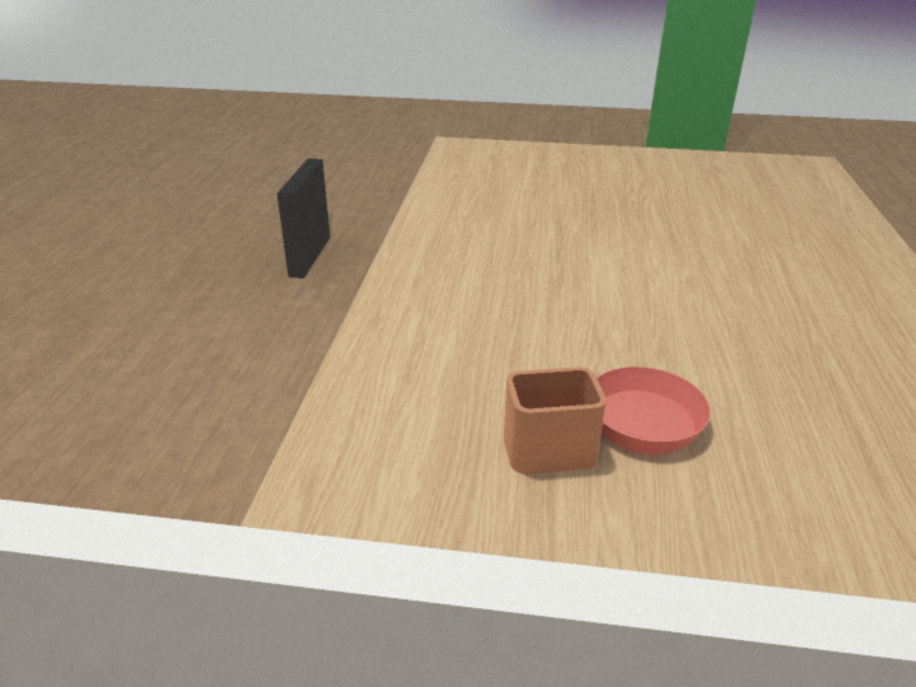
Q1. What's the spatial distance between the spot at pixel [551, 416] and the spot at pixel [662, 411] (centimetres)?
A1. 20.7

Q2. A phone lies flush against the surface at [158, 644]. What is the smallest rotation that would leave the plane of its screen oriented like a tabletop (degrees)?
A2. 90

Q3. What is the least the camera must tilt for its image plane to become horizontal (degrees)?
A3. 56

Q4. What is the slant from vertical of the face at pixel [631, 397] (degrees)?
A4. 89

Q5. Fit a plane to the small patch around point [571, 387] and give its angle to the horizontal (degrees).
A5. 90

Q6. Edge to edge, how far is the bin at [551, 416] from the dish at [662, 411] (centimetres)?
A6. 0.5

